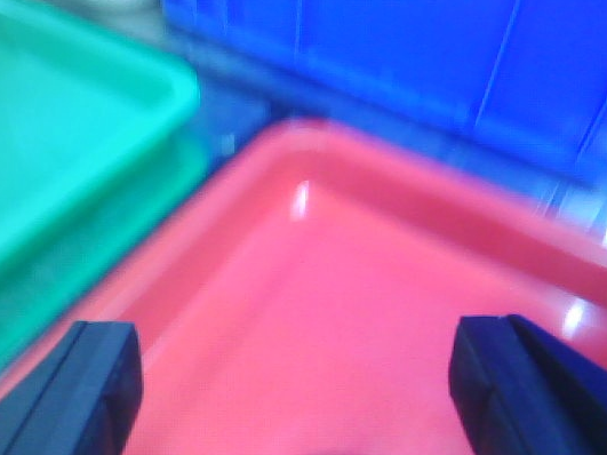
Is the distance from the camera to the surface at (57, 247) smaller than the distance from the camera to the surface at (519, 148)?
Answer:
Yes
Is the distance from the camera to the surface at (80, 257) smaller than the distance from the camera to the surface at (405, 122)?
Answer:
Yes
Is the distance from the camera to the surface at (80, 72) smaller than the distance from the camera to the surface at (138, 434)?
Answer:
No
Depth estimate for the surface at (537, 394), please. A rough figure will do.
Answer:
That's 89 mm.
